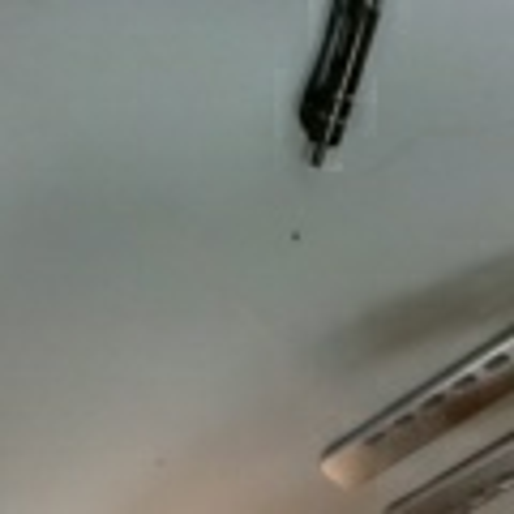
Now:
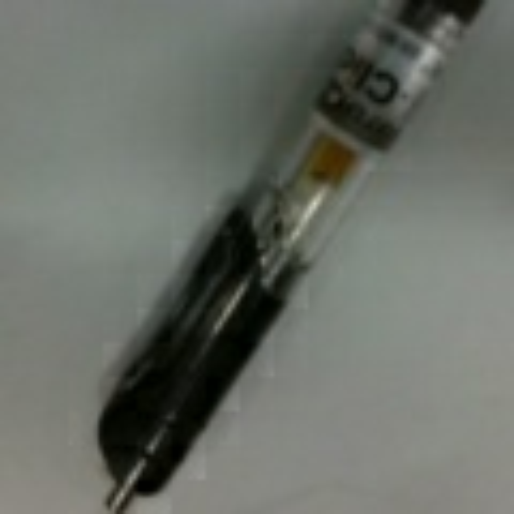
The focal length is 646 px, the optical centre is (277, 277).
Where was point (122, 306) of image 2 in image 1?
[296, 54]
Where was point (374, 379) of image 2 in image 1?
[435, 58]
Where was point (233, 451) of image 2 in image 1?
[368, 128]
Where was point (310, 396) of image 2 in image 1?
[403, 80]
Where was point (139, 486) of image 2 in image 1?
[327, 141]
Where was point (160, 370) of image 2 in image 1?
[324, 76]
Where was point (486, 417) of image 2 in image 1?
[500, 64]
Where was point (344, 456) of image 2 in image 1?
[429, 113]
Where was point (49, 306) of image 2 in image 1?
[261, 64]
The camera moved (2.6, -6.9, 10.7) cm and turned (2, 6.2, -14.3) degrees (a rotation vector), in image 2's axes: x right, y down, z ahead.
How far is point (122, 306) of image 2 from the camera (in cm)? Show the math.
In image 1: (296, 54)
Lens distortion: small
Corrected for the turn = (296, 54) rotated by (-2, -6.2, 14.3) degrees = (278, 82)
Shift in y = 82 − 306 = -224 px
Pixels from centre = 82 − 277 = -195 px
Depth = (focal length × move down − pixels from centre × move ahead) / shift = (646 × (-6.9) − (-195) × 10.7) / (-224) = (-4457.4 − (-2086.5)) / (-224) = -2370.9 / (-224) = 10.6 cm
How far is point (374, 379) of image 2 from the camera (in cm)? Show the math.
In image 1: (435, 58)
Lens distortion: small
Corrected for the turn = (435, 58) rotated by (-2, -6.2, 14.3) degrees = (406, 123)
Shift in y = 123 − 379 = -256 px
Pixels from centre = 123 − 277 = -154 px
Depth = (focal length × move down − pixels from centre × move ahead) / shift = (646 × (-6.9) − (-154) × 10.7) / (-256) = (-4457.4 − (-1647.8)) / (-256) = -2809.6 / (-256) = 11.0 cm
